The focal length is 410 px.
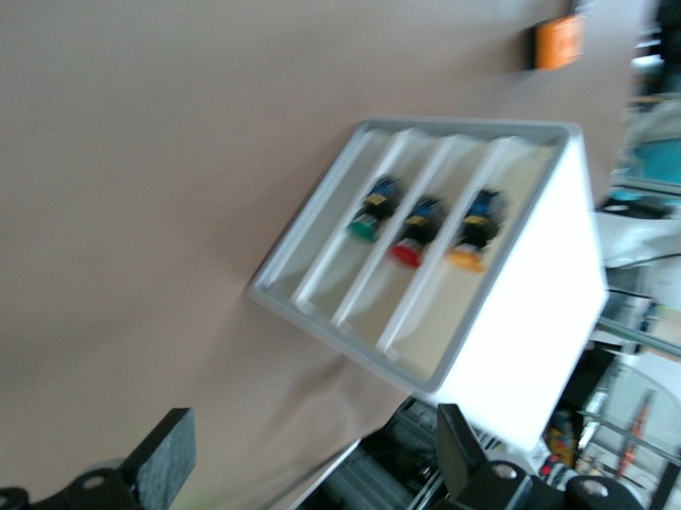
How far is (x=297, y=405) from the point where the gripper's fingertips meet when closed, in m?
0.522

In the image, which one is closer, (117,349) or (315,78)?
(117,349)

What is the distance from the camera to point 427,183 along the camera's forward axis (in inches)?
18.19

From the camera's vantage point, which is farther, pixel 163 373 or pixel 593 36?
pixel 593 36

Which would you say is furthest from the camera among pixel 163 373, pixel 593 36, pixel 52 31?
pixel 593 36

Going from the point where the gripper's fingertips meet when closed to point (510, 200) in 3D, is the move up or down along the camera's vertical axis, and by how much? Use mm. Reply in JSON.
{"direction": "up", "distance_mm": 122}

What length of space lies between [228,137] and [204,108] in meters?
0.038

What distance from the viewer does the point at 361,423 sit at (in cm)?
79.1

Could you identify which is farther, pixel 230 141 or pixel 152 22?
pixel 230 141

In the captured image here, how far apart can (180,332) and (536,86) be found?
85.1cm

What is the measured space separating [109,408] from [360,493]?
43.71 inches

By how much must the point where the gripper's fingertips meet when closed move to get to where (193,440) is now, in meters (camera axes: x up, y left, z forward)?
(-0.005, 0.045, -0.013)

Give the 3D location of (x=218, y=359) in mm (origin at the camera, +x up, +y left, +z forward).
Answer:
(-129, 161, 528)

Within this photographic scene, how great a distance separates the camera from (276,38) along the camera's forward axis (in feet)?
1.497

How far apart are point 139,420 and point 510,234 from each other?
1.483ft

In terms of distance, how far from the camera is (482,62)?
71.9 centimetres

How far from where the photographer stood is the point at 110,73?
36.4 cm

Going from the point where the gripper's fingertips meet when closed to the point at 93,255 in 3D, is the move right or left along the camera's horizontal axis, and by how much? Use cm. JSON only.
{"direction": "left", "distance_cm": 23.2}

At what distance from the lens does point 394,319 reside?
0.383 m

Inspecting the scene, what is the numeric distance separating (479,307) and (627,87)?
4.284 ft

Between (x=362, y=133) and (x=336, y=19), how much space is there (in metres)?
0.139

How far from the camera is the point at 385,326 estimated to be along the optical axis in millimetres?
405

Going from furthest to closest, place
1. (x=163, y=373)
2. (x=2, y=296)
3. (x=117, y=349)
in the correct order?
(x=163, y=373), (x=117, y=349), (x=2, y=296)

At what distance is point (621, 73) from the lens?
1.177m

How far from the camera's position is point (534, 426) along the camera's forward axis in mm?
530

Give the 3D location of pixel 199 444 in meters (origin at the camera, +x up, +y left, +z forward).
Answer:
(-0.246, 0.192, 0.544)

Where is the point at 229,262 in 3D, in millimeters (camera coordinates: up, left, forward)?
(-4, 139, 499)
